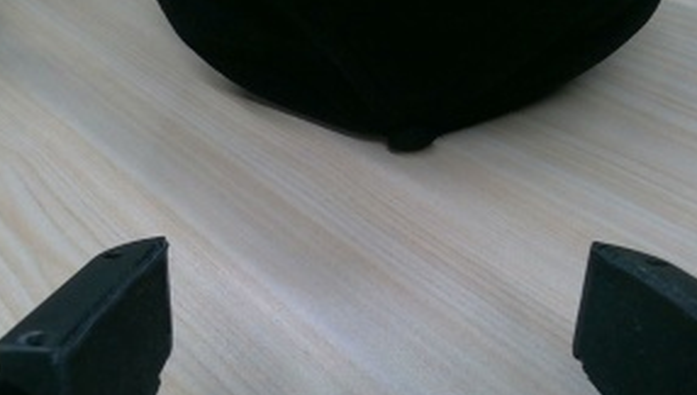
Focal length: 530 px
The camera depth at the cap at <403, 18> is 6 inches.
Weighing the spot at pixel <188, 301> against the spot at pixel <115, 59> for camera distance, the nearer is the spot at pixel <188, 301>.
The distance between the lens and the spot at pixel <210, 315> is 6 inches.
From where the picture was taken, the spot at pixel <495, 254> is about 6 inches away.
